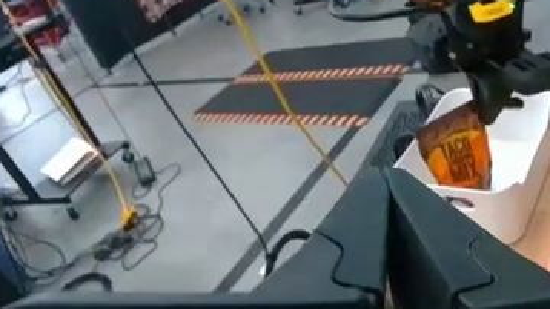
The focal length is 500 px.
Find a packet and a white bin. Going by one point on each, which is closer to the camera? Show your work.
Packet: pixel (450, 137), depth: about 55.4 cm
White bin: pixel (500, 208), depth: about 49.1 cm
Compare the depths: 49.1 < 55.4
Closer: white bin
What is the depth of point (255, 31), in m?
4.607
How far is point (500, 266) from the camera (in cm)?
6.4
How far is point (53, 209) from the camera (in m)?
2.886
